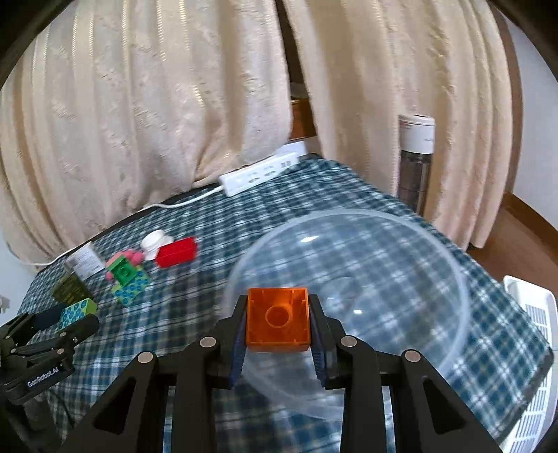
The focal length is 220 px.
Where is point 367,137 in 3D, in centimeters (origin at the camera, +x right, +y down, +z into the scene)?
(21.0, -26.3, 44.5)

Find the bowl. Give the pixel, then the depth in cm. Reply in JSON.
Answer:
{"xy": [349, 296], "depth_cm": 19.9}

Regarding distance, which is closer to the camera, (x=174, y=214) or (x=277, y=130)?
(x=277, y=130)

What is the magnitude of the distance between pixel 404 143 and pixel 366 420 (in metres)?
0.57

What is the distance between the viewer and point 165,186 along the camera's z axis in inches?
18.34

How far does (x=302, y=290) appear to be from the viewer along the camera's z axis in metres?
0.11

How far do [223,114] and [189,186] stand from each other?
0.20m

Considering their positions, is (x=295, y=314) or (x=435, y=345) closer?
(x=295, y=314)

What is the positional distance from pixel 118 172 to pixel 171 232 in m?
0.27

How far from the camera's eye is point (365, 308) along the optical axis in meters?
0.18

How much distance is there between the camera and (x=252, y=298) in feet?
0.36

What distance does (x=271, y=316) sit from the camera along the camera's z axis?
0.10m

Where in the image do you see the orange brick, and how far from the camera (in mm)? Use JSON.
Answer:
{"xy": [278, 319], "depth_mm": 104}

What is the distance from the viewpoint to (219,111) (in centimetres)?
42.3

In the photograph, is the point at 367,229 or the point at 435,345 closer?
the point at 435,345

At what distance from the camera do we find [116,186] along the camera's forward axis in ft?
1.42

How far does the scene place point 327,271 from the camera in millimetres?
230

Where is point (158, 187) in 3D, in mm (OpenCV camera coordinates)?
(-312, -148, 474)

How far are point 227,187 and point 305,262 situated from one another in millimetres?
264
